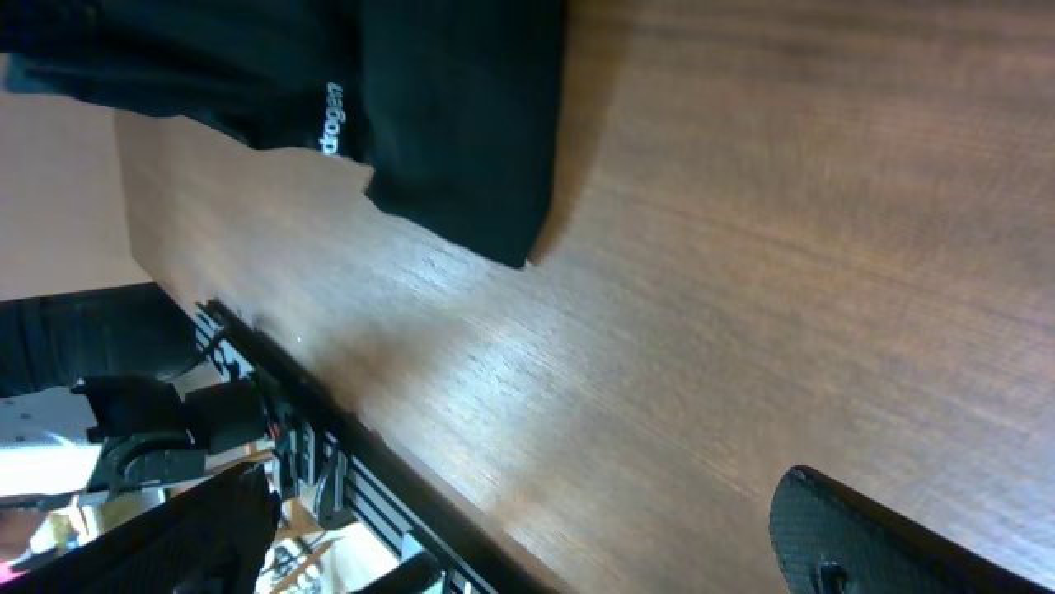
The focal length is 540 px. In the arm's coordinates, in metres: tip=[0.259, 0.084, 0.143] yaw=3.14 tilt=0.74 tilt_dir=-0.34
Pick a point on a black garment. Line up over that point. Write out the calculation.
Black garment: at (407, 84)
Where the gripper would land: (781, 325)
Gap right in the picture ≈ -0.180 m
Gap up in the picture ≈ 0.105 m
Picture right, in the arm's axes = (cos(yaw), sin(yaw)) = (cos(3.14), sin(3.14)) = (-1.000, 0.002)
Picture up, in the arm's axes = (-sin(yaw), cos(yaw)) = (-0.002, -1.000)
Move = gap right × picture right + gap up × picture up = -0.180 × (-1.000, 0.002) + 0.105 × (-0.002, -1.000) = (0.180, -0.105) m
New position = tip + move = (0.259, 0.084) + (0.180, -0.105) = (0.439, -0.021) m
Length of the move = √(0.180² + (-0.105)²) = 0.208 m
Lined up to begin with (within 0.02 m)? 0.208 ≥ 0.02, so no
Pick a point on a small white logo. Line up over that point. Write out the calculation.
Small white logo: at (335, 93)
Where the gripper would land: (781, 325)
Gap right in the picture ≈ -0.247 m
Gap up in the picture ≈ 0.107 m
Picture right, in the arm's axes = (cos(yaw), sin(yaw)) = (cos(3.14), sin(3.14)) = (-1.000, 0.002)
Picture up, in the arm's axes = (-sin(yaw), cos(yaw)) = (-0.002, -1.000)
Move = gap right × picture right + gap up × picture up = -0.247 × (-1.000, 0.002) + 0.107 × (-0.002, -1.000) = (0.247, -0.107) m
New position = tip + move = (0.259, 0.084) + (0.247, -0.107) = (0.506, -0.023) m
Length of the move = √(0.247² + (-0.107)²) = 0.269 m
Lined up to begin with (within 0.02 m)? 0.269 ≥ 0.02, so no
